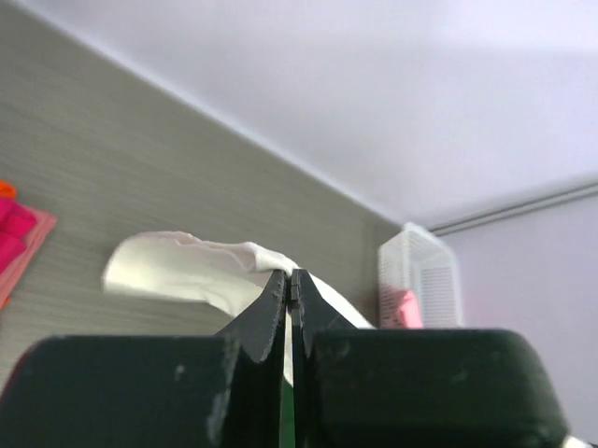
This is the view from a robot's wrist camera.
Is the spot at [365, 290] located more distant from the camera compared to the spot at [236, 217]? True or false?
True

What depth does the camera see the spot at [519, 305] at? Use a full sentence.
In camera coordinates, the spot at [519, 305] has a depth of 87.6 centimetres.

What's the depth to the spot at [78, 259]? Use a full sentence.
Relative to the camera, the spot at [78, 259] sits at a depth of 49.0 centimetres.

